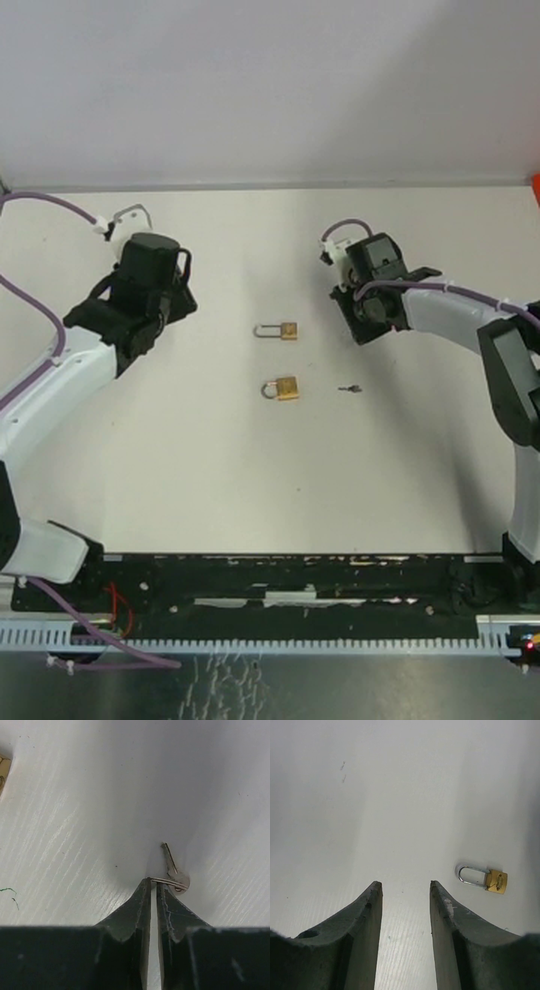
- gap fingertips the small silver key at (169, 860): 17 millimeters
